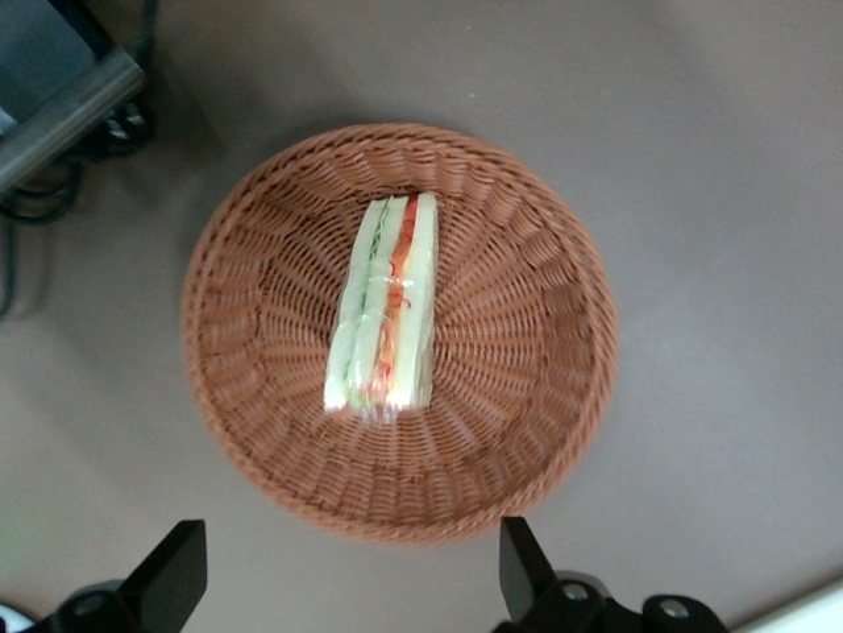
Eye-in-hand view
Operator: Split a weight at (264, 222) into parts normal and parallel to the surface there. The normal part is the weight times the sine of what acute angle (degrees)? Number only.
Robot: 40
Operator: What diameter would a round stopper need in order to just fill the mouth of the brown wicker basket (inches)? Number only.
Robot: 10.6
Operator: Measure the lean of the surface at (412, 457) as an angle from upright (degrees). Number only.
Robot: 78
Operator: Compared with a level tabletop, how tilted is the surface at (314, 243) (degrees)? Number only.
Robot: 17
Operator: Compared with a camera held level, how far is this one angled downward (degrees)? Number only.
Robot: 77
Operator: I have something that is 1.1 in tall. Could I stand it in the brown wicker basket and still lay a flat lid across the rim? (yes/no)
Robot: Yes.
